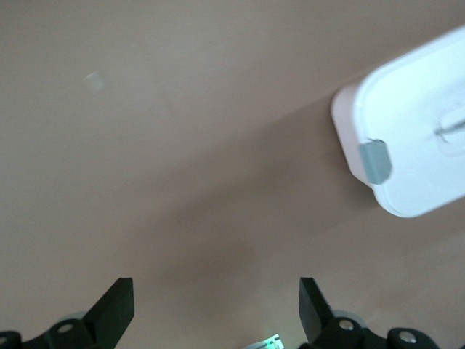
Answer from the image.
**Question:** How much should the end effector move right or left, up or down, and forward or back to get to the box @ (x=407, y=139)? Give it in inches.
**Answer:** right 10.1 in, up 3.8 in and forward 9.7 in

